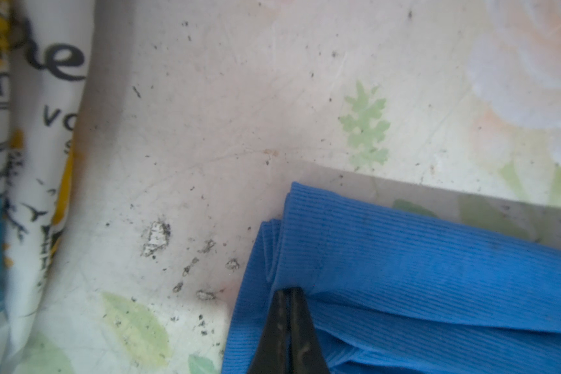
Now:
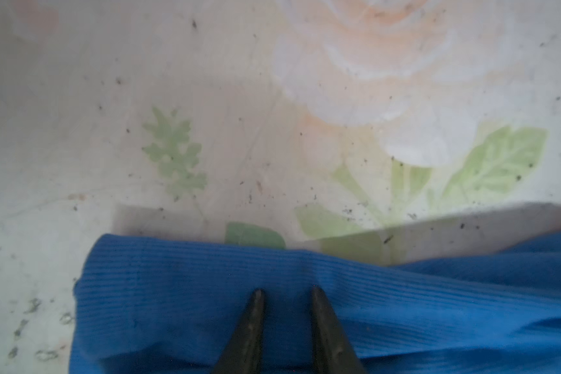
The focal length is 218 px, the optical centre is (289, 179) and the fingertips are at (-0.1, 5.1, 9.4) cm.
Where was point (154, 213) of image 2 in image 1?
[334, 179]
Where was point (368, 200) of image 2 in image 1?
[526, 200]
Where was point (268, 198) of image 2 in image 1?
[437, 182]
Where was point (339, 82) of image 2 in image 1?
[524, 86]
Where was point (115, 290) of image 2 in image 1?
[313, 232]
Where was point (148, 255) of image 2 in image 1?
[339, 207]
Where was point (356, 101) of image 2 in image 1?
[535, 105]
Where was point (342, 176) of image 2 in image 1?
[508, 173]
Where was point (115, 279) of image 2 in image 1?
[314, 222]
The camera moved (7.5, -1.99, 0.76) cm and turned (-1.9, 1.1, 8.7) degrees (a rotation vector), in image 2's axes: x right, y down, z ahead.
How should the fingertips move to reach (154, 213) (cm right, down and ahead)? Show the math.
Same point in image 1: (334, 179)
Lens distortion: small
With the camera's turn undone = (334, 179) rotated by (1.9, -1.1, -8.7) degrees = (329, 165)
Disparity in x = 329 − 154 = 175 px
Pixels from centre = 329 − 289 = 40 px
Depth = (focal length × move right − pixels from centre × move ahead) / disparity = (218 × 7.5 − 40 × 0.76) / 175 = (1635 − 30.4) / 175 = 1604.6 / 175 = 9.2 cm
Right of the camera = (x − centre x) × depth / focal length = (154 − 289) × 9.2 / 218 = -5.7 cm
Down from the camera = (y − centre y) × depth / focal length = (213 − 179) × 9.2 / 218 = 1.4 cm
Offset = (right, down, depth) − fingertips = (-5.7, 1.4, 9.2) − (-0.1, 5.1, 9.4) = (-5.6, -3.7, -0.2) cm
Would closing now pinch that exact spot? no
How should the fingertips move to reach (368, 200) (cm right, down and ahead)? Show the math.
Same point in image 1: (526, 200)
Lens distortion: small
With the camera's turn undone = (526, 200) rotated by (1.9, -1.1, -8.7) degrees = (517, 157)
Disparity in x = 517 − 368 = 149 px
Pixels from centre = 517 − 289 = 228 px
Depth = (focal length × move right − pixels from centre × move ahead) / disparity = (218 × 7.5 − 228 × 0.76) / 149 = (1635 − 173.28) / 149 = 1461.72 / 149 = 9.8 cm
Right of the camera = (x − centre x) × depth / focal length = (368 − 289) × 9.8 / 218 = 3.6 cm
Down from the camera = (y − centre y) × depth / focal length = (200 − 179) × 9.8 / 218 = 0.9 cm
Offset = (right, down, depth) − fingertips = (3.6, 0.9, 9.8) − (-0.1, 5.1, 9.4) = (3.7, -4.2, 0.4) cm
Would closing now pinch that exact spot? no
